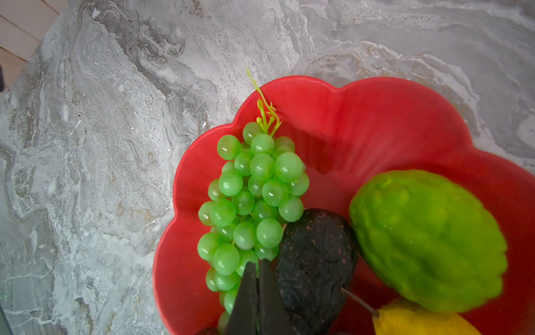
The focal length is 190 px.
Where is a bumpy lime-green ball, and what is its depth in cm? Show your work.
Location: (432, 240)
Opposite edges: (396, 289), (465, 189)
Size in pixels = √((465 - 396)² + (289 - 189)²) = 121 px
Physical size ≈ 6.1 cm
Distance from the camera = focal length · physical size / size in pixels = 190 · 6.1 / 121 = 9.6 cm
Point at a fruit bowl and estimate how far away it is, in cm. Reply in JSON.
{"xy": [366, 128], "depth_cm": 14.8}
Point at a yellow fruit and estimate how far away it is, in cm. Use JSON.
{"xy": [404, 319], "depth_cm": 10.3}
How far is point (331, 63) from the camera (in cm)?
20.0
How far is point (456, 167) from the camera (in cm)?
12.1
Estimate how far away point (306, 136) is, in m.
0.174
